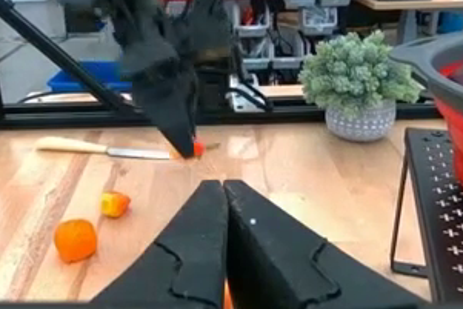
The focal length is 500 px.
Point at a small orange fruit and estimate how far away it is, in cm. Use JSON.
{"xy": [74, 235], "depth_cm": 48.2}
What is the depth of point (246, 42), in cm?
238.7
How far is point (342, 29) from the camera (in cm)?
234.9
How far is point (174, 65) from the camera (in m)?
0.455
